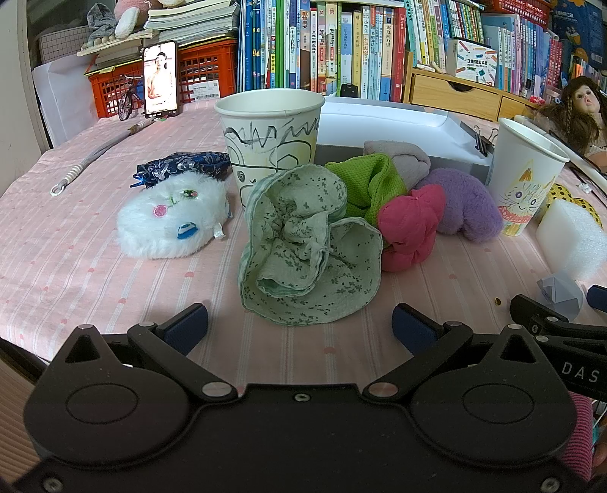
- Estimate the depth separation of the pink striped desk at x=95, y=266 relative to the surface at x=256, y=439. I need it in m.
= 0.128
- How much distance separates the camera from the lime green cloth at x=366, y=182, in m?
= 0.142
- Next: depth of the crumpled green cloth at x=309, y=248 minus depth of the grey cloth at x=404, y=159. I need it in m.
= -0.066
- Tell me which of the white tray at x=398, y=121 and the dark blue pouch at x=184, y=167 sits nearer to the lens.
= dark blue pouch
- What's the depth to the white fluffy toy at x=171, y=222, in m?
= 0.160
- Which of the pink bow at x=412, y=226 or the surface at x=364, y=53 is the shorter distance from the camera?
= pink bow at x=412, y=226
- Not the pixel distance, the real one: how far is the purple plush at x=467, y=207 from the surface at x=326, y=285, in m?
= 0.130
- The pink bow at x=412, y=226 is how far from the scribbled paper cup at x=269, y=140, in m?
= 0.094
